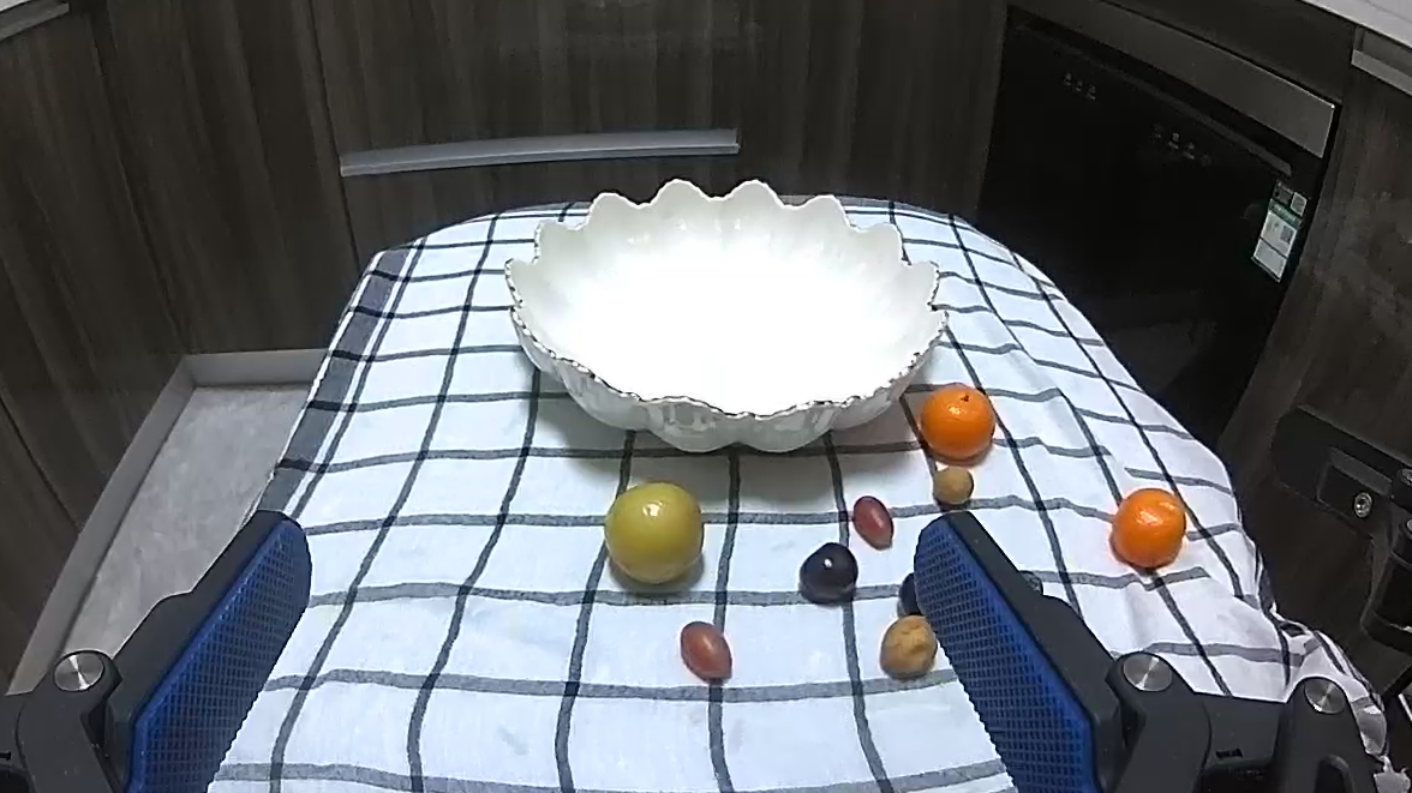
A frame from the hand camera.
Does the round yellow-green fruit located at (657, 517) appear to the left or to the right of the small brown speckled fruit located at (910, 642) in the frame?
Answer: left
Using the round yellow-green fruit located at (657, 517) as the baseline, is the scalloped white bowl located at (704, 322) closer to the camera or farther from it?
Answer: farther
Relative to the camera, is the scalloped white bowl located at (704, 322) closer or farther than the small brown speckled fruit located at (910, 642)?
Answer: farther
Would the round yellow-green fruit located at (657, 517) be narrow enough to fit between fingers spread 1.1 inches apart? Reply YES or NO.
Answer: NO
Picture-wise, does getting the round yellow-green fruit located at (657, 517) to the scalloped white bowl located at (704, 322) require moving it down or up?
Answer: up
